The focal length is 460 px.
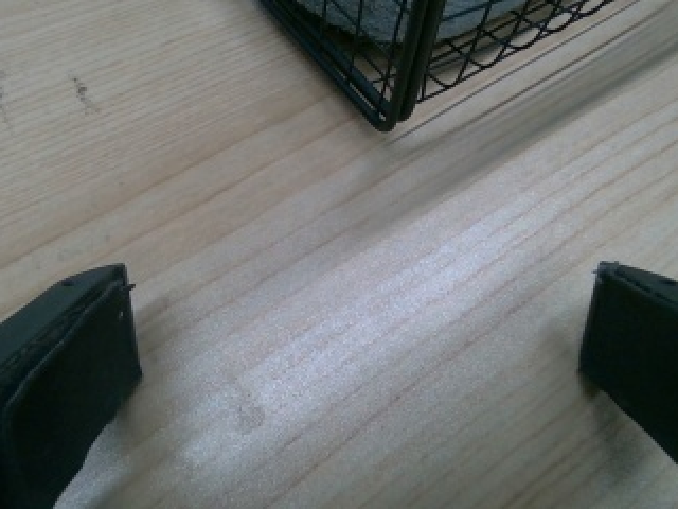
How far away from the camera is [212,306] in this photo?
0.332ft

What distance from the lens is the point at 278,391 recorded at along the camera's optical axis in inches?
3.70

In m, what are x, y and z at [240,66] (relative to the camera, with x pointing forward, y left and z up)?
(0.133, 0.029, 0.055)

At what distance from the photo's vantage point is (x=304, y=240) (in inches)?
4.30

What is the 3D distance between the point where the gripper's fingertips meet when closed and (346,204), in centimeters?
2.0

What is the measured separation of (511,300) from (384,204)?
37 millimetres

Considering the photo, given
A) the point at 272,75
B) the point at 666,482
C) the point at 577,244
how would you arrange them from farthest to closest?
1. the point at 272,75
2. the point at 577,244
3. the point at 666,482

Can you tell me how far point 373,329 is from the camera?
101 millimetres

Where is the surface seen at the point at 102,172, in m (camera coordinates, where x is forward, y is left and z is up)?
(0.115, 0.061, 0.021)

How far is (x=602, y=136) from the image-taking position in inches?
4.98

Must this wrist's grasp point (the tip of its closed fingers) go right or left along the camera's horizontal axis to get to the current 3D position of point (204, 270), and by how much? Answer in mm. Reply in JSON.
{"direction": "left", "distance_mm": 33}

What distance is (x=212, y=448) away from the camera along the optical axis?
0.088 metres

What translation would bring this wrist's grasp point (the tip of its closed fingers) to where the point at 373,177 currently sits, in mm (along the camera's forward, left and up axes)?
(4, -6, 27)

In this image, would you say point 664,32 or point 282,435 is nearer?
point 282,435

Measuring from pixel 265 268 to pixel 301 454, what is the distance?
0.041 metres

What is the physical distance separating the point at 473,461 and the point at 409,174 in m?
0.067

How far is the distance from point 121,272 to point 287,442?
0.045 metres

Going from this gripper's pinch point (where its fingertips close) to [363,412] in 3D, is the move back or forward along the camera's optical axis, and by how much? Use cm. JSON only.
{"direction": "back", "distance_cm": 2.1}

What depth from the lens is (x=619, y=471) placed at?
0.091 meters

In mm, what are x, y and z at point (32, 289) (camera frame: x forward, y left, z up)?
(100, 70, -8)

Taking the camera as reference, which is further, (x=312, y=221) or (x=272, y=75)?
(x=272, y=75)

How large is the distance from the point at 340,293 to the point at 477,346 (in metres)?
0.032

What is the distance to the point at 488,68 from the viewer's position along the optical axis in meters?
0.136

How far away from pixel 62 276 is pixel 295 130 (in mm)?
68

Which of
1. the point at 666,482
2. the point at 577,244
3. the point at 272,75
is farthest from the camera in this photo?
the point at 272,75

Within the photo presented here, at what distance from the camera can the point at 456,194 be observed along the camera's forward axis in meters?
0.117
